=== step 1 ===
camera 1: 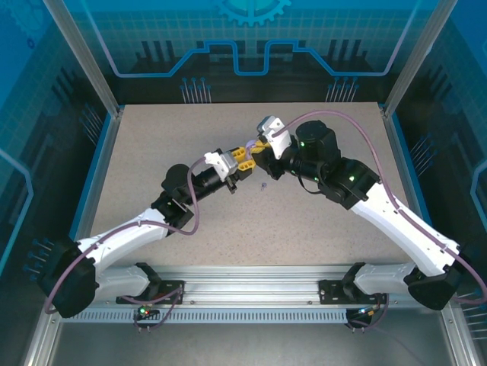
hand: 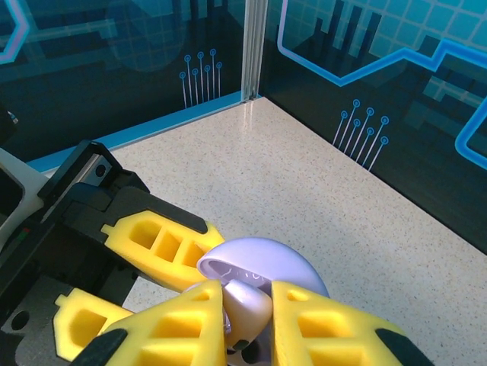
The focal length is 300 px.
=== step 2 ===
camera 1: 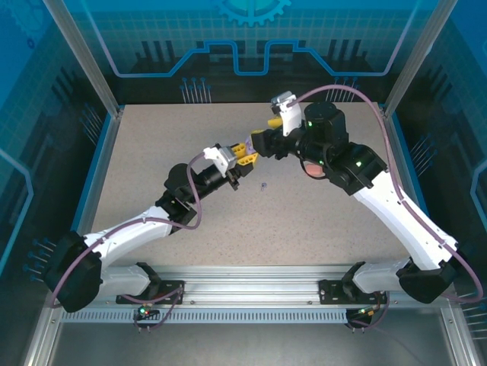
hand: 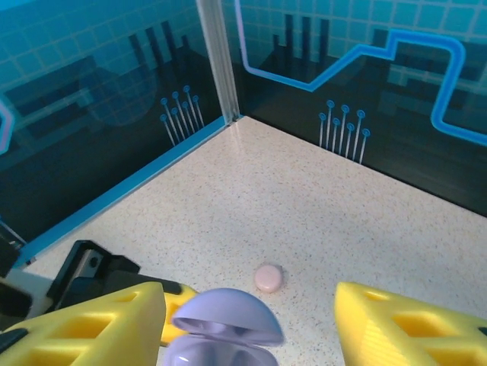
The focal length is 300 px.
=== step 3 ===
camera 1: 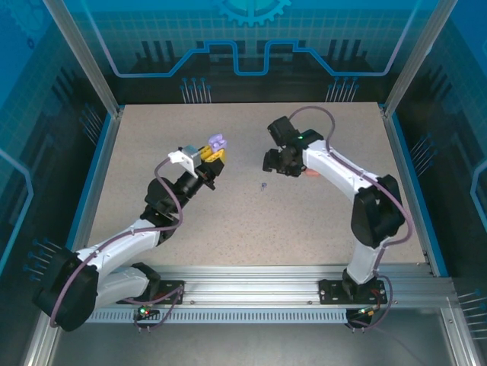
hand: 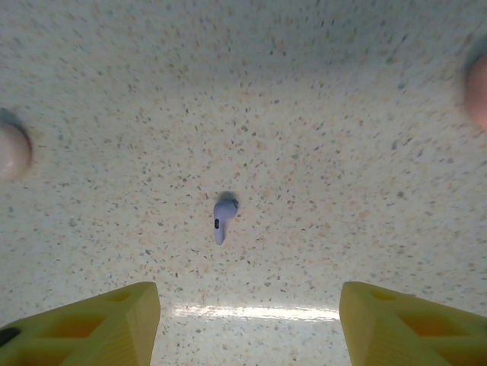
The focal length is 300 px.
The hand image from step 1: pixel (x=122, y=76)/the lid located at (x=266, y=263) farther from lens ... pixel (x=122, y=76)
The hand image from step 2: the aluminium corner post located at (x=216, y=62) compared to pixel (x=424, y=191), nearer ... pixel (x=424, y=191)
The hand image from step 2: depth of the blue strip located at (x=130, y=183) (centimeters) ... 77
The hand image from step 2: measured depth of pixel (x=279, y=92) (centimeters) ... 76
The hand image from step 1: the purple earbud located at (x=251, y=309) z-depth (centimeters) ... 8
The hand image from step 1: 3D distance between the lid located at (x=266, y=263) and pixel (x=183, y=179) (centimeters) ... 55
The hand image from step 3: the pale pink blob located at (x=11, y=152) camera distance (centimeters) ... 23
